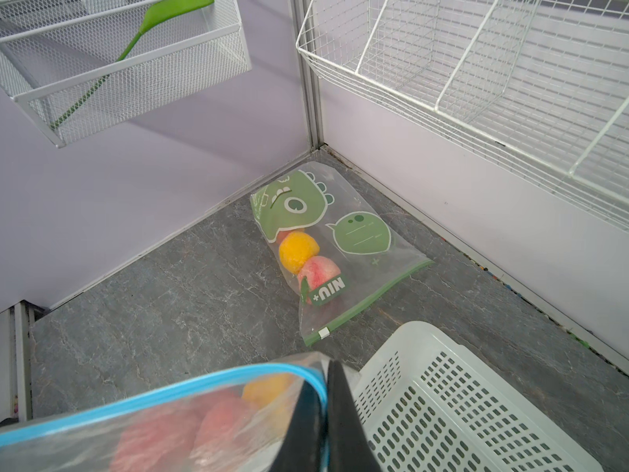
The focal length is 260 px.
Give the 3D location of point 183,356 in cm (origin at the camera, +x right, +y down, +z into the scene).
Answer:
(-21.5, 18.4, 44.9)

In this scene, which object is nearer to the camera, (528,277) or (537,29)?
(537,29)

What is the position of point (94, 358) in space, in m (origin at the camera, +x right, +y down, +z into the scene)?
(-0.373, 0.193, 0.467)

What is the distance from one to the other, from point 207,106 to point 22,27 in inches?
10.03

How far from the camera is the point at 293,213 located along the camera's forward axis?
19.70 inches

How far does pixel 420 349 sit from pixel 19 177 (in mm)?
657

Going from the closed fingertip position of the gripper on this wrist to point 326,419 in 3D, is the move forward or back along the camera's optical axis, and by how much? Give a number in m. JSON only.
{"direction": "back", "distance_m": 0.021}

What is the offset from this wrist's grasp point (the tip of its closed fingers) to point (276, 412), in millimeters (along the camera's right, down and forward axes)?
(-31, 70, 98)

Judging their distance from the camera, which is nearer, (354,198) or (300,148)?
(354,198)

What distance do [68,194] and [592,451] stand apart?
862mm

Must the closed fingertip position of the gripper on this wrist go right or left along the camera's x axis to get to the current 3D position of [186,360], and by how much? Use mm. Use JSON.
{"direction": "left", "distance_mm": 211}

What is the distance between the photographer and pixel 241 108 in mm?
583

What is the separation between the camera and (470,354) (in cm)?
30.4

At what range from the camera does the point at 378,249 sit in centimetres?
48.0

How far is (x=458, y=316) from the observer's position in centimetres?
43.3

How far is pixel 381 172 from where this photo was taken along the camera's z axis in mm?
613

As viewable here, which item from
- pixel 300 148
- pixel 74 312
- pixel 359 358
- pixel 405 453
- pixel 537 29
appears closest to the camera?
pixel 537 29

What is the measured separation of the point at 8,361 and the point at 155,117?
0.467m

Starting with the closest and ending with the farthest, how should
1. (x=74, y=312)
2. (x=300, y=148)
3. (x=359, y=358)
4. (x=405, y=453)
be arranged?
(x=405, y=453) < (x=359, y=358) < (x=74, y=312) < (x=300, y=148)

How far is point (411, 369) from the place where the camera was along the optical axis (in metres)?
0.370

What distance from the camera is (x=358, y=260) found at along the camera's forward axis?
459 mm

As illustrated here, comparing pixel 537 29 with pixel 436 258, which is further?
pixel 436 258

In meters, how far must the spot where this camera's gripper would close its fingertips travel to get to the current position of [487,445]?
0.363

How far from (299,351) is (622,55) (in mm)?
500

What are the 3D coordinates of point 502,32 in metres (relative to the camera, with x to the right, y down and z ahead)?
(0.220, -0.221, 0.295)

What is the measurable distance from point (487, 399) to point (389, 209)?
364mm

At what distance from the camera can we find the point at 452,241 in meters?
0.519
